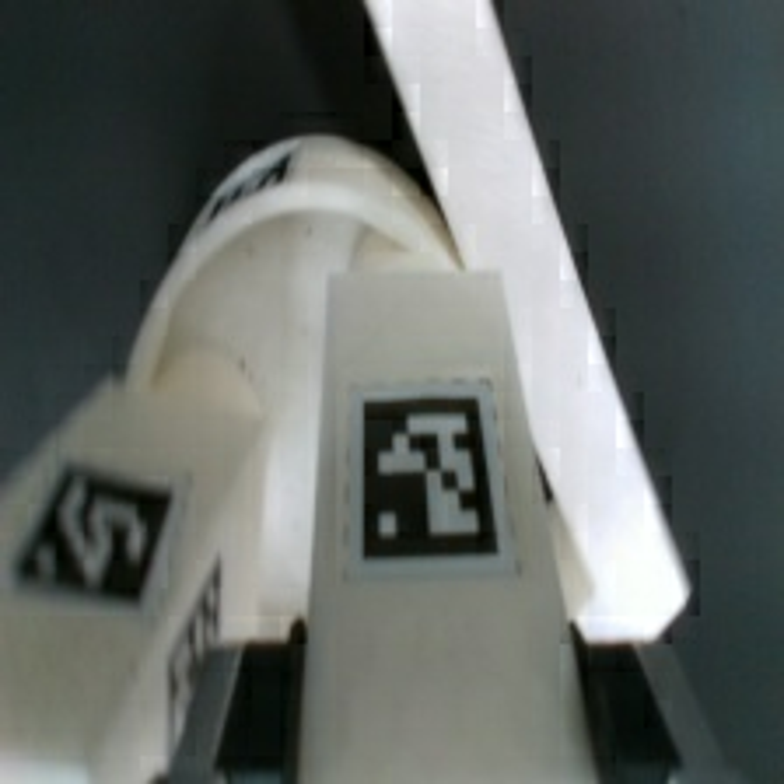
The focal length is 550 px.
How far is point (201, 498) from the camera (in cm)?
12.1
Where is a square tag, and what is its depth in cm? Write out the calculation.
Pixel: (103, 537)
Endpoints: (40, 524), (163, 551)
Size in pixels = sqrt((163 - 40)^2 + (551 - 524)^2) = 126 px
True size: about 2.4 cm
Depth = focal length * true size / size in pixels = 550 * 2.4 / 126 = 10.5 cm
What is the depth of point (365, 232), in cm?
15.1
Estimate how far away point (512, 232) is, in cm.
12.7
